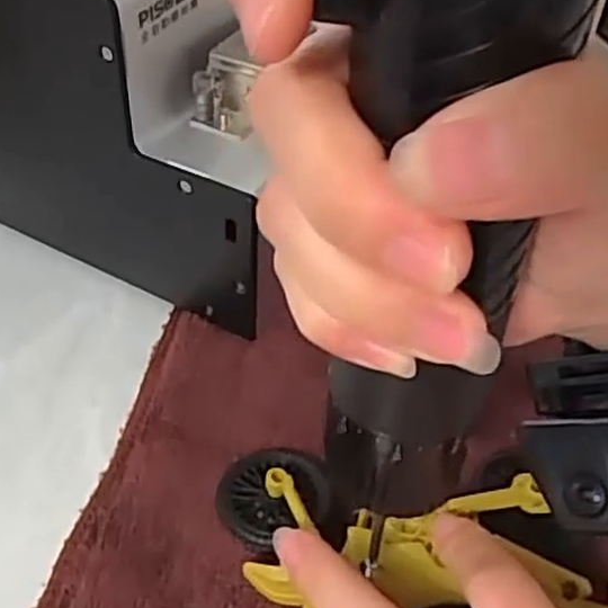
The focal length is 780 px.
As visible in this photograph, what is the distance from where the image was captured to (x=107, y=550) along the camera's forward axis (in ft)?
0.821

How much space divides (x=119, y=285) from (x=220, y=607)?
152 millimetres

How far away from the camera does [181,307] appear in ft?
1.108

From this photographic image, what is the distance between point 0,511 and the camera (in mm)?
271

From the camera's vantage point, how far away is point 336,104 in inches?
5.26

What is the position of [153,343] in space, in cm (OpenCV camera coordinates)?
(-6.6, 1.7, 32.9)

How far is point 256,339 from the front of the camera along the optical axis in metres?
0.325

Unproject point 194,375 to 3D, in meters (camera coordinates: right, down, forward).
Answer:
(-0.045, 0.028, 0.308)

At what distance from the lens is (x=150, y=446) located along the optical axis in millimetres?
282

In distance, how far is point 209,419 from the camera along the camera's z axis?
0.298 m

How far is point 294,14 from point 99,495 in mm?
207

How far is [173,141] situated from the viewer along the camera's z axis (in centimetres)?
29.8

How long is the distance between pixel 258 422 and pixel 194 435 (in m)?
0.026

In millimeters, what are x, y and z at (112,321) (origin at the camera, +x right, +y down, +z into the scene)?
(-86, 7, 336)

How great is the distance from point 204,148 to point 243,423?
0.354 feet

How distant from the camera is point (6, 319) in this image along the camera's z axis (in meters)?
0.333
